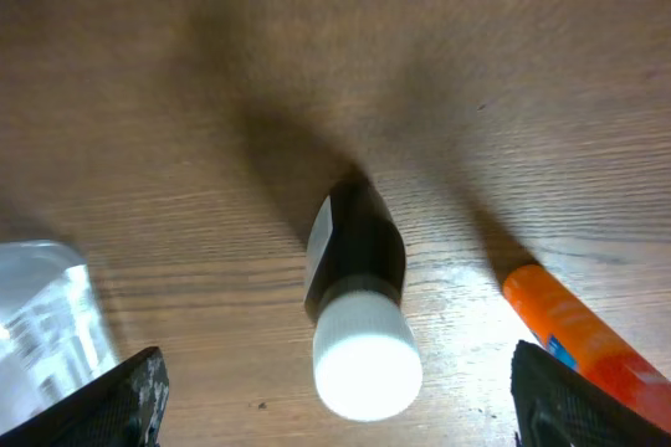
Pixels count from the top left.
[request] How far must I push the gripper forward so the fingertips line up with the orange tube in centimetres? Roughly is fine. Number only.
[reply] 7
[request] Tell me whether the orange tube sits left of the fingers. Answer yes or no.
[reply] no
